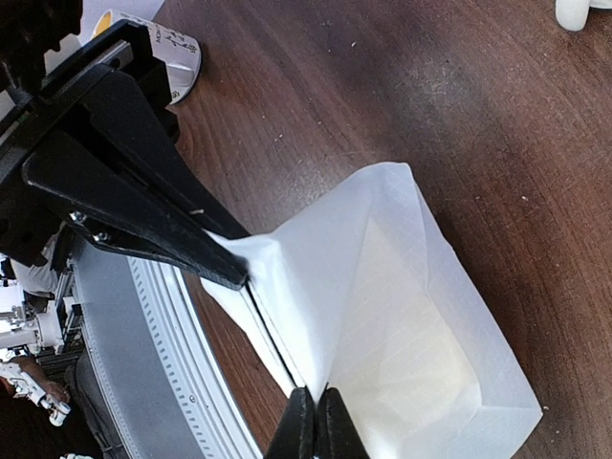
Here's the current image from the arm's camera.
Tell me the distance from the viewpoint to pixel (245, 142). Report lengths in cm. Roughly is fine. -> 28
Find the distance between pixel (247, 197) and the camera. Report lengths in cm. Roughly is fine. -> 28
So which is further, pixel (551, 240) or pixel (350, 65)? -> pixel (350, 65)
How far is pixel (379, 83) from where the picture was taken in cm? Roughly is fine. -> 21
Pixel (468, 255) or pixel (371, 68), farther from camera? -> pixel (371, 68)
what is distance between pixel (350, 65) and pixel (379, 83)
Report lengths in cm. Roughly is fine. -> 3
